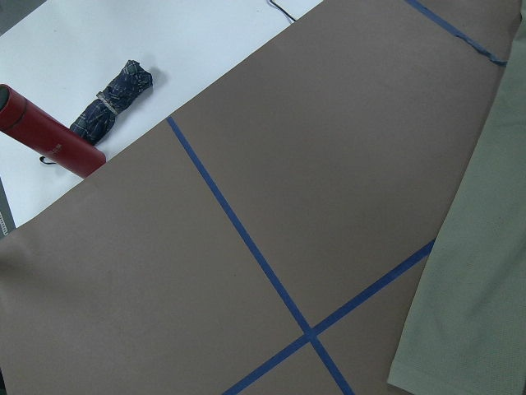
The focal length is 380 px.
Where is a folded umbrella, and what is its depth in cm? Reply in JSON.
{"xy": [111, 102], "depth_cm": 78.8}
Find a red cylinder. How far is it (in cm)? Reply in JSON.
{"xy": [45, 127], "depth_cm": 65.1}
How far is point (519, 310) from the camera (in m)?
0.395
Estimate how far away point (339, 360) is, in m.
0.427
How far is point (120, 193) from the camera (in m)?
0.595
